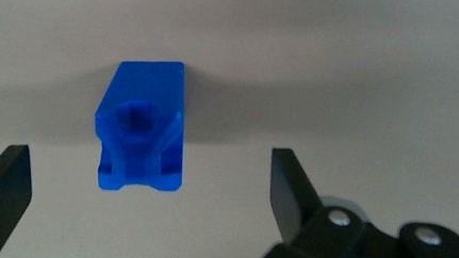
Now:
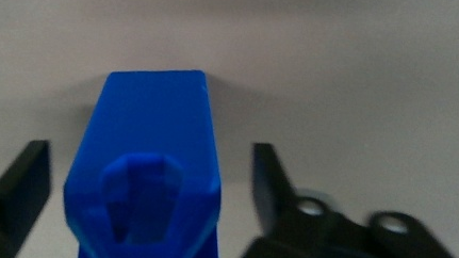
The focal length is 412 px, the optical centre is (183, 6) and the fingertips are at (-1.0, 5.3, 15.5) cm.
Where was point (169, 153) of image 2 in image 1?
[156, 102]
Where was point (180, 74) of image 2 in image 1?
[167, 63]
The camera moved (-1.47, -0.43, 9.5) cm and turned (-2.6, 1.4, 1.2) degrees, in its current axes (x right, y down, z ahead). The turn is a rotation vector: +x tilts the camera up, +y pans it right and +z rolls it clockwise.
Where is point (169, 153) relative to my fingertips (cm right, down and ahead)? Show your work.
Match in image 1: (156, 102)
Lens distortion: small
Corrected for the turn = (156, 102) rotated by (2.6, -1.4, -1.2) degrees = (148, 83)
Disparity in y = 83 - 153 = -70 px
Pixels from centre = 83 - 6 = 77 px
Depth = (focal length × move down - pixels from centre × move ahead) / disparity = (412 × (-0.43) - 77 × 9.5) / (-70) = (-177.16 - 731.5) / (-70) = -908.66 / (-70) = 13.0 cm
Right of the camera = (x - centre x) × depth / focal length = (169 - 183) × 13.0 / 412 = -0.4 cm
Down from the camera = (y - centre y) × depth / focal length = (153 - 6) × 13.0 / 412 = 4.6 cm
From the fingertips = (right, down, depth) - fingertips = (-0.4, 4.6, 13.0) - (-1.0, 5.3, 15.5) = (0.6, -0.7, -2.5) cm
Would closing now pinch that exact spot? yes
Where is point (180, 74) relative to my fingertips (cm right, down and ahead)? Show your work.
Match in image 1: (167, 63)
Lens distortion: small
Corrected for the turn = (167, 63) rotated by (2.6, -1.4, -1.2) degrees = (158, 45)
Disparity in y = 45 - 74 = -29 px
Pixels from centre = 45 - 6 = 39 px
Depth = (focal length × move down - pixels from centre × move ahead) / disparity = (412 × (-0.43) - 39 × 9.5) / (-29) = (-177.16 - 370.5) / (-29) = -547.66 / (-29) = 18.9 cm
Right of the camera = (x - centre x) × depth / focal length = (180 - 183) × 18.9 / 412 = -0.1 cm
Down from the camera = (y - centre y) × depth / focal length = (74 - 6) × 18.9 / 412 = 3.1 cm
From the fingertips = (right, down, depth) - fingertips = (-0.1, 3.1, 18.9) - (-1.0, 5.3, 15.5) = (0.9, -2.2, 3.4) cm
Would closing now pinch that exact spot? no
